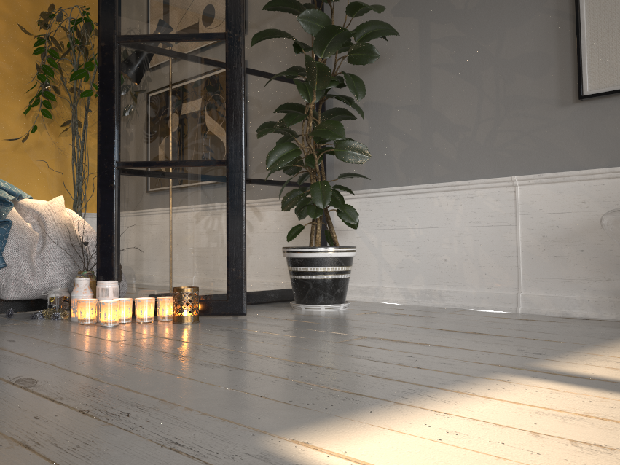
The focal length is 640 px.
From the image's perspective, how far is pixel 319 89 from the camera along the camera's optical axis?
9.03 ft

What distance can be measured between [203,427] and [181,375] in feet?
1.49

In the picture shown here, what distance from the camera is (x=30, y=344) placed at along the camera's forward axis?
6.66 ft

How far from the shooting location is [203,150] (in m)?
2.75

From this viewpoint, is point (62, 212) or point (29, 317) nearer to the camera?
point (29, 317)

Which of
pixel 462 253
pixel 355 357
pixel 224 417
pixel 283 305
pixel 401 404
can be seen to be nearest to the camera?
pixel 224 417

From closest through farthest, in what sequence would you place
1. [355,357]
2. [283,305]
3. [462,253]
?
[355,357] < [462,253] < [283,305]

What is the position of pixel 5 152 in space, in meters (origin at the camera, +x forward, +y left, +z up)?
(5.00, 2.41, 0.63)

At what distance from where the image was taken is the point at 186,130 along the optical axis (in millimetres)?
2754

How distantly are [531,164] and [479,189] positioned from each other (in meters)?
0.27

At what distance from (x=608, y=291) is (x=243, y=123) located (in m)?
1.63

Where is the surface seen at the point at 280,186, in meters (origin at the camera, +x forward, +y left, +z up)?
(3.48, 0.16, 0.25)

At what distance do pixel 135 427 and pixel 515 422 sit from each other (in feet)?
2.14

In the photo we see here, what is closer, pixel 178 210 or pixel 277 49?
pixel 178 210

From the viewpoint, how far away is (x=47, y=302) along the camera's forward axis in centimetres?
280

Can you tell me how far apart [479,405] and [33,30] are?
16.7 ft

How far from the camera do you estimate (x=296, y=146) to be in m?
2.87

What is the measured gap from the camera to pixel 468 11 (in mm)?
3055

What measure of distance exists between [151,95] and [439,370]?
70.9 inches

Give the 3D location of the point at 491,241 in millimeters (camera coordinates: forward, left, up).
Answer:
(2973, -826, -40)

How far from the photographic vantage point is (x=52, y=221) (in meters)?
3.06

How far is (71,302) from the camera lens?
263cm
